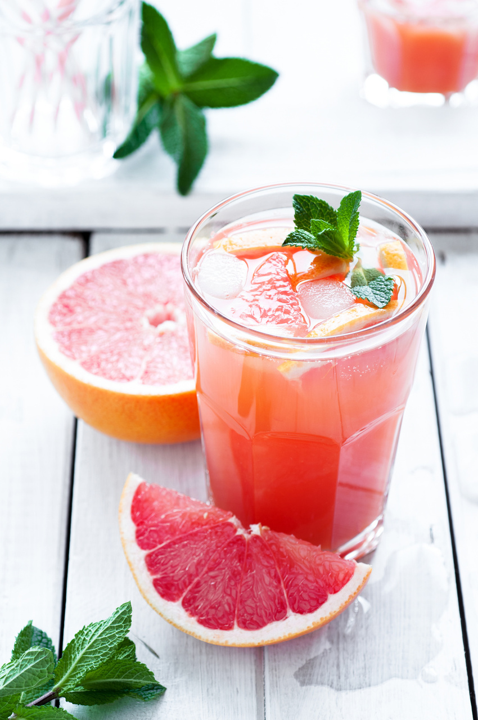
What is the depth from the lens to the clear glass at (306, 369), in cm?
66.3
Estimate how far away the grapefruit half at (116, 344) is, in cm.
73.7
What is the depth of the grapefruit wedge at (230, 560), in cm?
66.0
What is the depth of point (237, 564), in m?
0.640
